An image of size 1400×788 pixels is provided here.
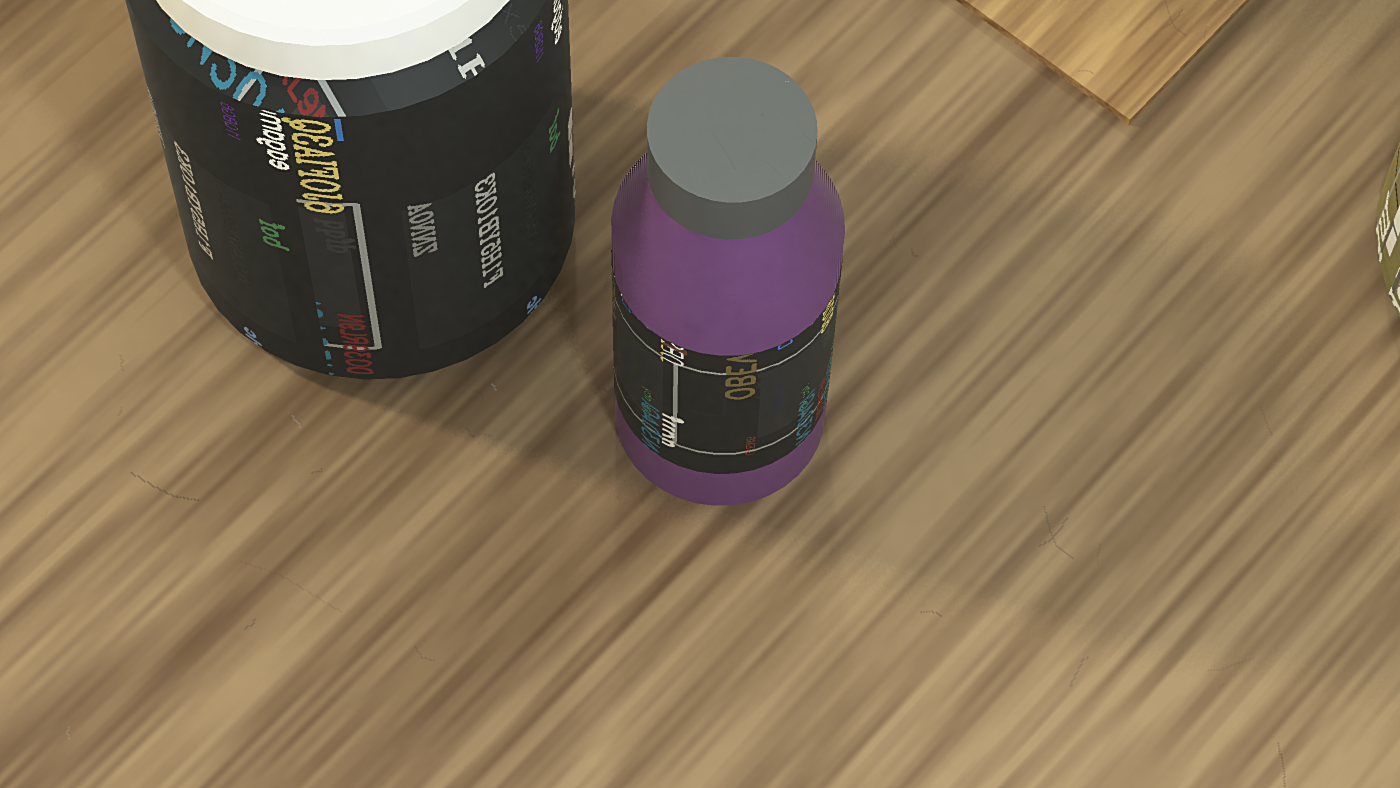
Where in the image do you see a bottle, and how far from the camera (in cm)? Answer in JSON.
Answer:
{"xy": [725, 286], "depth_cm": 59.1}

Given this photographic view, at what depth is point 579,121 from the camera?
70.6cm

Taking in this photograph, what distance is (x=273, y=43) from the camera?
1.860ft

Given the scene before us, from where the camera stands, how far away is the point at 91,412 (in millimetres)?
673

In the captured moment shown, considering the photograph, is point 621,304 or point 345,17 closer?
point 345,17

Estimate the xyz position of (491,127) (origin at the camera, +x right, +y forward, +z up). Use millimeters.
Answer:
(-38, 604, 49)

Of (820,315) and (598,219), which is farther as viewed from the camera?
(598,219)

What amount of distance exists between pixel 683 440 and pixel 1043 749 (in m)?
0.093

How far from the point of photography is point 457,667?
64.8 cm

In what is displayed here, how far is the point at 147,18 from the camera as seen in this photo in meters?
0.588

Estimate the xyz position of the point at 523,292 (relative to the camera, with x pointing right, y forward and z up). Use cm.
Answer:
(-3.6, 66.7, 2.1)

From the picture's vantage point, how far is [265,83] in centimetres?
58.0

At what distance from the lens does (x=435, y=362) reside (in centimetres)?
66.8

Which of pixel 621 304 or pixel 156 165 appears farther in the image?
pixel 156 165

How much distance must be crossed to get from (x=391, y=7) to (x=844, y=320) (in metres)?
0.153

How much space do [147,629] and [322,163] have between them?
0.369ft

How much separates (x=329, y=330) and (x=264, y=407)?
1.19 inches

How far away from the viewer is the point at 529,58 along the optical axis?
0.598 meters
